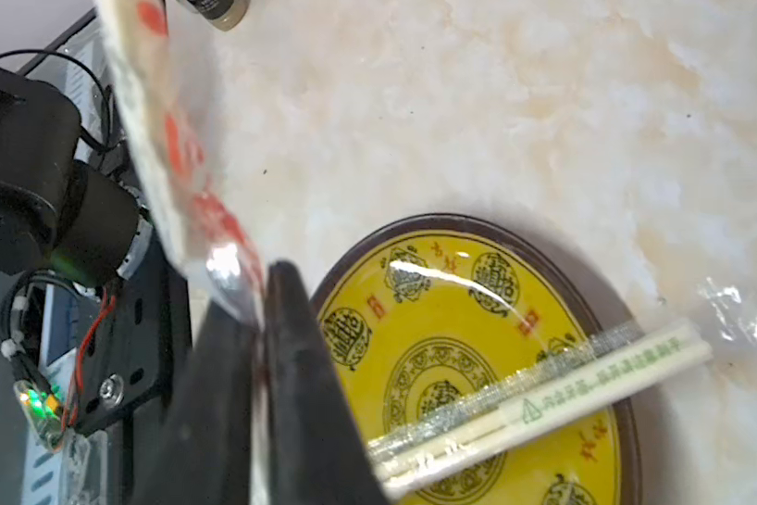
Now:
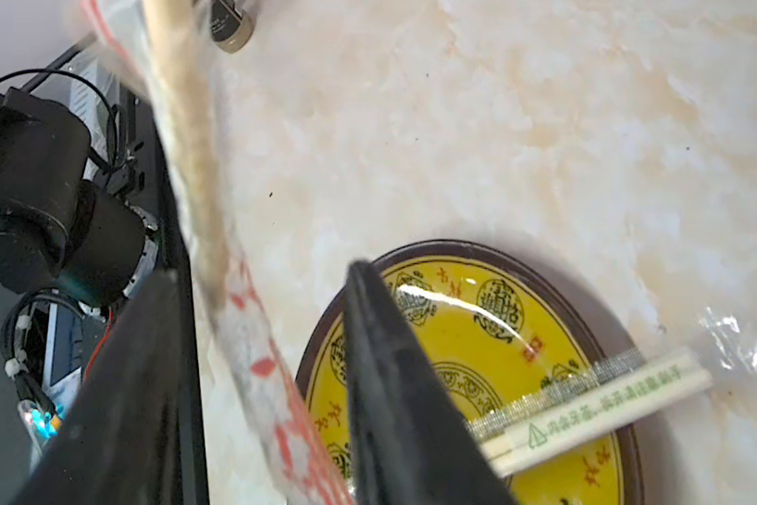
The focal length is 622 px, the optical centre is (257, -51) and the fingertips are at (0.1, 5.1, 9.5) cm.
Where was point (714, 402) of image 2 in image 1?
[715, 374]
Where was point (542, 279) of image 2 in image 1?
[538, 252]
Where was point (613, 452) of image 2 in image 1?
[610, 426]
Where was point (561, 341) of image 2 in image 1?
[557, 314]
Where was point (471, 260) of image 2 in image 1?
[466, 234]
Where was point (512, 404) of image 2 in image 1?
[506, 379]
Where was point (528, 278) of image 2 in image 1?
[524, 251]
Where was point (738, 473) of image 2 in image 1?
[739, 445]
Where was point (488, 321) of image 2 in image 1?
[482, 295]
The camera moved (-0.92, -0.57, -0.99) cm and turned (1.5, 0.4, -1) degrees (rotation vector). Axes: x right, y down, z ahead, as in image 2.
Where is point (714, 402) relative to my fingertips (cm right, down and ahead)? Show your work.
In image 1: (715, 374)
Lens distortion: small
Corrected for the turn = (715, 374) rotated by (-1.5, -0.4, 1) degrees = (709, 404)
Disparity in x = 709 - 714 = -5 px, too small to triangulate
Estimated depth ~ 22.8 cm
Right of the camera ~ 16.8 cm
Down from the camera ~ 15.5 cm
From the fingertips = (right, down, depth) - fingertips = (16.8, 15.5, 22.8) - (0.1, 5.1, 9.5) = (16.7, 10.4, 13.3) cm
Between the fingers? no
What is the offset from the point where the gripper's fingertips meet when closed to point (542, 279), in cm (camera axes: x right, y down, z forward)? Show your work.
In image 1: (538, 252)
Lens distortion: small
Corrected for the turn = (538, 252) rotated by (-1.5, -0.4, 1) degrees = (531, 276)
Disparity in x = 531 - 542 = -11 px
Pixels from centre = 531 - 257 = 274 px
Depth = (focal length * move right - pixels from centre * move ahead) / disparity = (622 * (-0.92) - 274 * (-0.99)) / (-11) = (-572.24 - (-271.26)) / (-11) = -300.98 / (-11) = 27.4 cm
Right of the camera ~ 12.6 cm
Down from the camera ~ 13.6 cm
From the fingertips = (right, down, depth) - fingertips = (12.6, 13.6, 27.4) - (0.1, 5.1, 9.5) = (12.5, 8.5, 17.9) cm
Between the fingers? no
